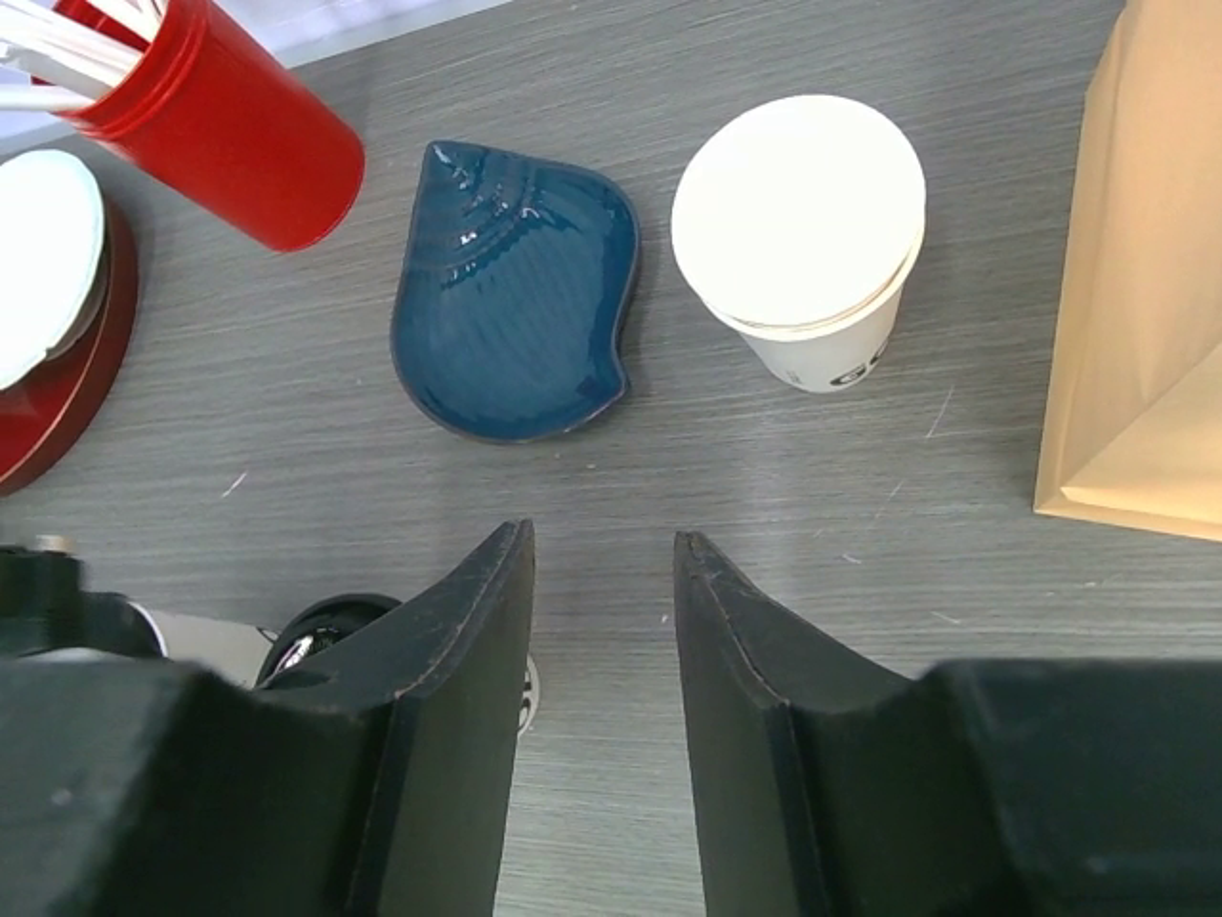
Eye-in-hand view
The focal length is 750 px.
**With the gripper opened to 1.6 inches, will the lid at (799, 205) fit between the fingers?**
no

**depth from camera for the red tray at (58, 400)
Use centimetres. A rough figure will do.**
Looks like 55 centimetres.

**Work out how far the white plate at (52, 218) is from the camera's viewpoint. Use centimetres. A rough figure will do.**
Somewhere near 59 centimetres.

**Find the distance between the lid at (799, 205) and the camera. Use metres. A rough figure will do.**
Roughly 0.27 metres from the viewpoint.

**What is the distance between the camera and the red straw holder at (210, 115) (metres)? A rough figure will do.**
Somewhere near 0.42 metres.

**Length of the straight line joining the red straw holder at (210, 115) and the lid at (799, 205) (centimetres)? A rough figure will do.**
Roughly 35 centimetres.

